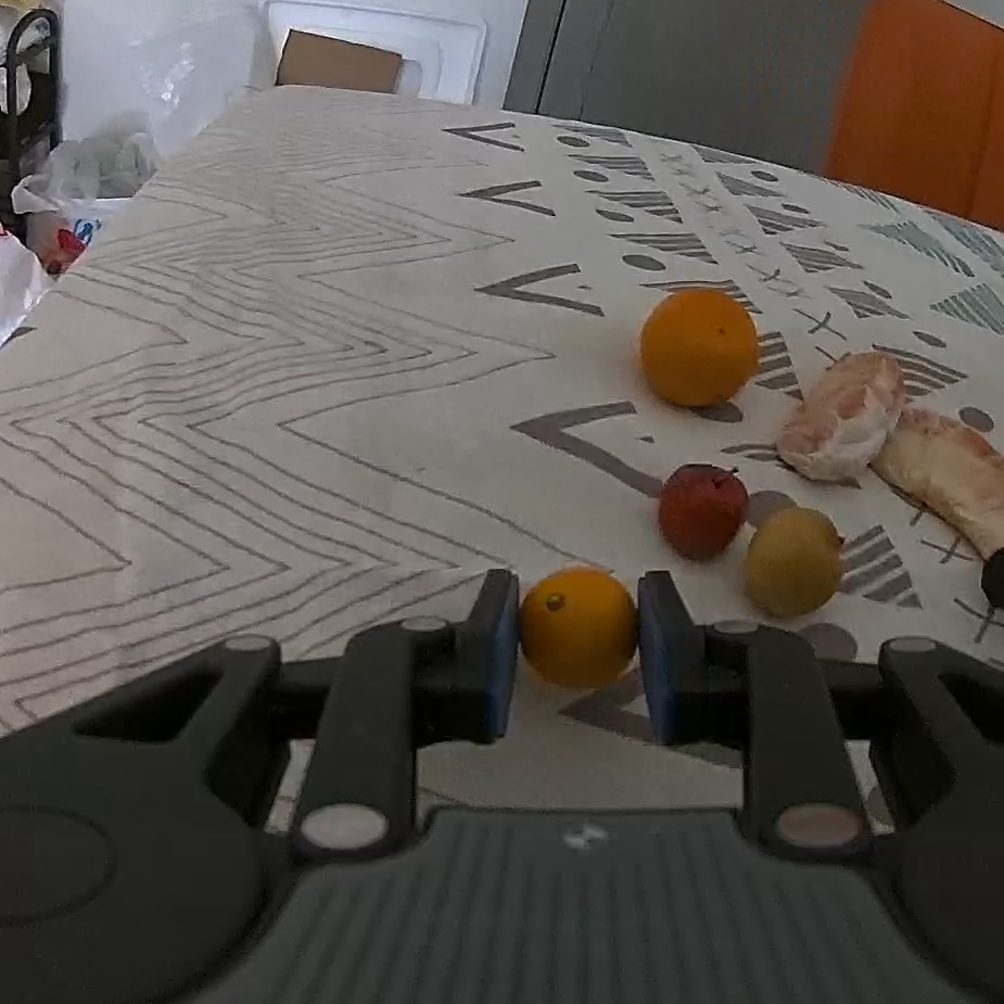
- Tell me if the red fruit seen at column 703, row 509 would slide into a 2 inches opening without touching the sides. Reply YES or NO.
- YES
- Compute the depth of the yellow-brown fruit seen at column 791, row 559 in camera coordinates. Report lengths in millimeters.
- 192 millimeters
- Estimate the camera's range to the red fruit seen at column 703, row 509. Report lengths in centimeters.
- 20.5 centimeters
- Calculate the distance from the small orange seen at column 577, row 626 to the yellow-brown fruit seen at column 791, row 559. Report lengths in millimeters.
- 79 millimeters
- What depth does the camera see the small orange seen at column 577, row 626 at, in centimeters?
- 13.3 centimeters
